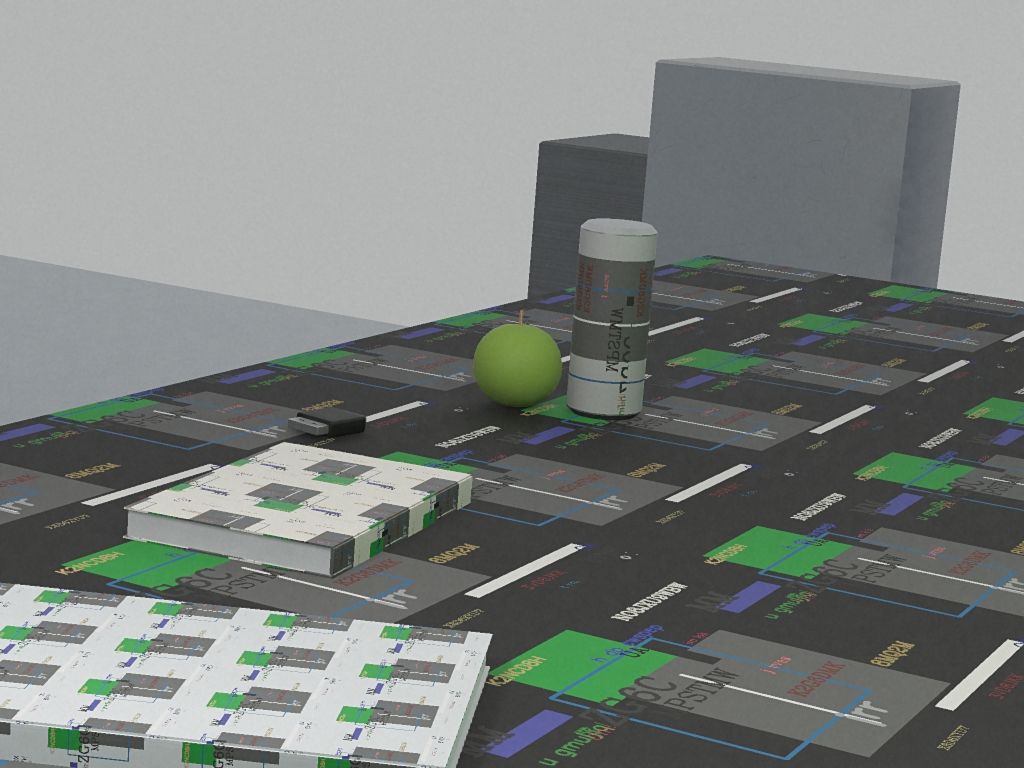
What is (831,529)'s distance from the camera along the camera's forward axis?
1.249 meters

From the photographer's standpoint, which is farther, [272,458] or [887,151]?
[887,151]

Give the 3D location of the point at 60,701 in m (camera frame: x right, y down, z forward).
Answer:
(-0.178, 0.125, 0.847)

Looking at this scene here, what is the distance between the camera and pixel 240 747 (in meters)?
0.817

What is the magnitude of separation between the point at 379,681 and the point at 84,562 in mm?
246

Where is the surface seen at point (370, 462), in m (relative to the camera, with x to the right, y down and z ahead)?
(-0.082, 0.046, 1.254)

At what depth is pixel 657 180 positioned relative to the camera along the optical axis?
2.696 m

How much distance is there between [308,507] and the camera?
3.770 ft

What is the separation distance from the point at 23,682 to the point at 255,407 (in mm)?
591

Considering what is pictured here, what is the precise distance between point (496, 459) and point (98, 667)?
49.8cm

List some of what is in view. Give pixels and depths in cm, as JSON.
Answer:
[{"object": "can", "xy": [611, 318], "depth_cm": 146.8}]

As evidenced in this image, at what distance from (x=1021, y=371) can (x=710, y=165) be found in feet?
3.052

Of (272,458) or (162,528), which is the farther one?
(272,458)

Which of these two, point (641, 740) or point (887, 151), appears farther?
point (887, 151)

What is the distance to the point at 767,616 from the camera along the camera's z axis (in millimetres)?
1077

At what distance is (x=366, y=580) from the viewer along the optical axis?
3.563ft

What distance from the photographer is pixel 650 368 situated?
167.8cm

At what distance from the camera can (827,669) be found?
1.004 metres
